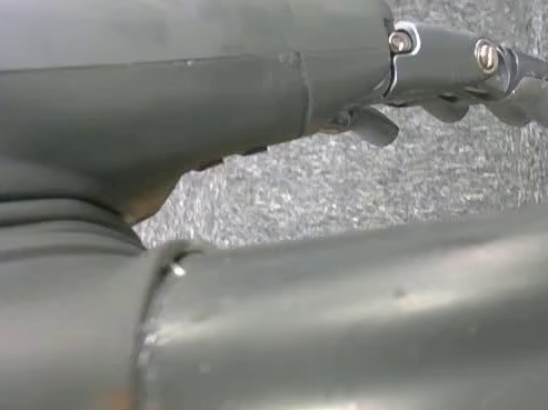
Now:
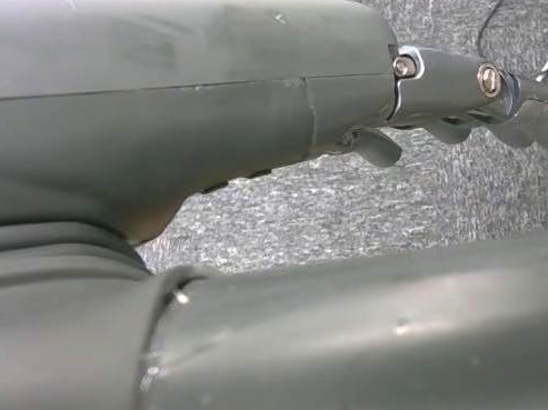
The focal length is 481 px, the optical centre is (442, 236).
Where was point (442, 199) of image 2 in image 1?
[506, 169]
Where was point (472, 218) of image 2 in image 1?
[536, 192]
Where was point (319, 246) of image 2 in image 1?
[373, 202]
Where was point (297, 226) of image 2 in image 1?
[352, 179]
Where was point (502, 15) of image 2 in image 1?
out of view
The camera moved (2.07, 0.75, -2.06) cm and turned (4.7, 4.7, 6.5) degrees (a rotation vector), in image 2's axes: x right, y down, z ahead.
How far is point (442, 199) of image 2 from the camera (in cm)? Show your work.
Same point in image 1: (506, 169)
Lens distortion: small
Without the rotation = (506, 169) rotated by (-4.7, -4.7, -6.5) degrees = (460, 205)
Shift in x = 460 − 442 = 18 px
Pixels from centre = 460 − 442 = 18 px
Depth = (focal length × move right − pixels from centre × move ahead) / shift = (481 × 2.07 − 18 × (-2.06)) / 18 = (995.67 − (-37.08)) / 18 = 1032.75 / 18 = 57.4 cm
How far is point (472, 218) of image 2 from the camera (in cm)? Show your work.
Same point in image 1: (536, 192)
Lens distortion: small
Without the rotation = (536, 192) rotated by (-4.7, -4.7, -6.5) degrees = (492, 224)
Shift in x = 492 − 472 = 20 px
Pixels from centre = 492 − 442 = 50 px
Depth = (focal length × move right − pixels from centre × move ahead) / shift = (481 × 2.07 − 50 × (-2.06)) / 20 = (995.67 − (-103)) / 20 = 1098.67 / 20 = 54.9 cm
